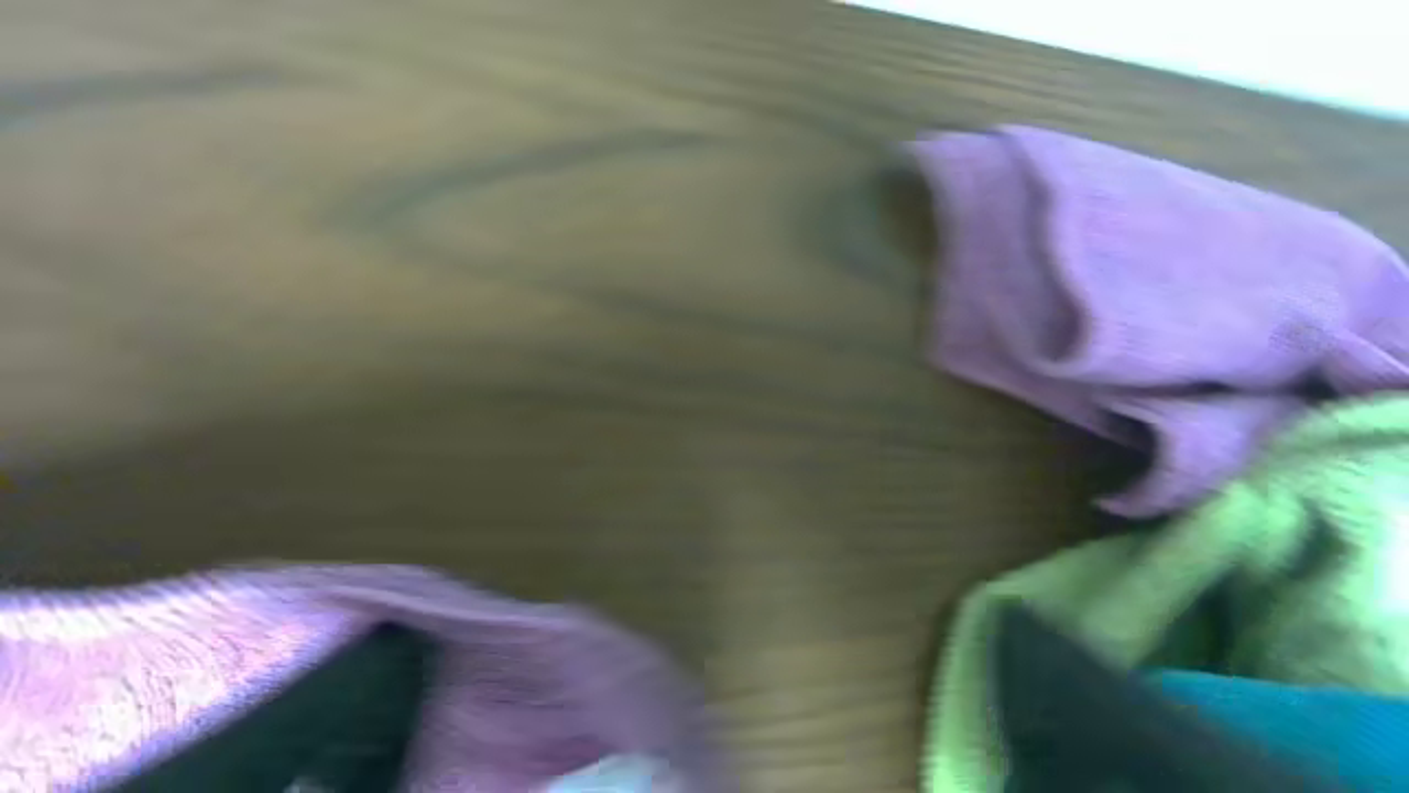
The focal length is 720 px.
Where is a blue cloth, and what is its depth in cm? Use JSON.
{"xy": [1333, 728], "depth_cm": 14.7}
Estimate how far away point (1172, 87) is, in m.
0.28
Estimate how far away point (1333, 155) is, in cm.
28.8
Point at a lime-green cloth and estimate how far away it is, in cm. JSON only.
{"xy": [1300, 538], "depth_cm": 17.2}
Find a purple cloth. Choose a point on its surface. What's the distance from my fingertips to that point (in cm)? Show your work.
Where the fingertips would meet: at (696, 655), depth ≈ 9.5 cm
Purple cloth: at (1161, 296), depth ≈ 20.0 cm
Ahead = object depth - fingertip depth = 20.0 - 9.5 = 10.5 cm
Right of the fingertips ≈ 13.1 cm
Down from the fingertips ≈ -6.2 cm
Total distance = sqrt(ahead^2 + right^2 + down^2) = sqrt(10.5^2 + 13.1^2 + (-6.2)^2) = 17.9 cm
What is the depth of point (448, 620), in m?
0.17
